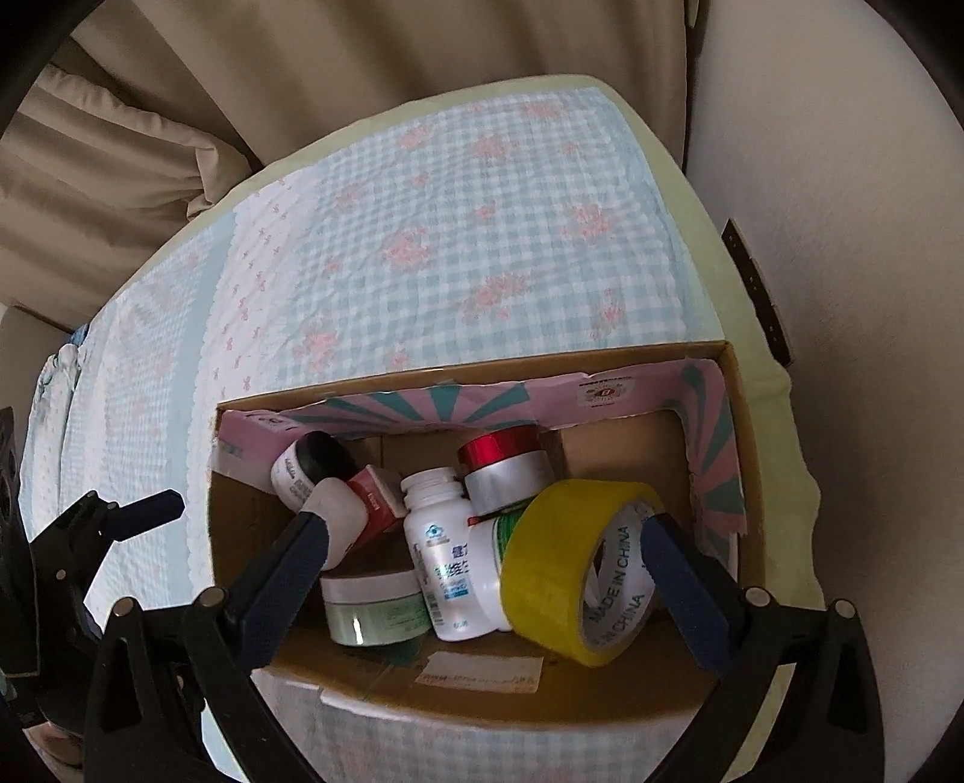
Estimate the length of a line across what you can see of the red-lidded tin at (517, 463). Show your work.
Physical span ≈ 4.9 cm
Endpoints: (464, 483), (546, 453)
Span in pixels = √((546 − 464)² + (483 − 453)²) = 87 px
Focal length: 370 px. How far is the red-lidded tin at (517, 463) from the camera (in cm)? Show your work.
Distance = focal length × physical span / span in pixels = 370 × 4.9 / 87 = 20.8 cm
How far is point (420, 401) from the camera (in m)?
0.191
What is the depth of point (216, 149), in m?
0.402
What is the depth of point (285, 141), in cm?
47.2
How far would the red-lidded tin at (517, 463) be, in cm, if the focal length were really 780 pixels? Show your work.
Distance = focal length × physical span / span in pixels = 780 × 4.9 / 87 = 43.9 cm
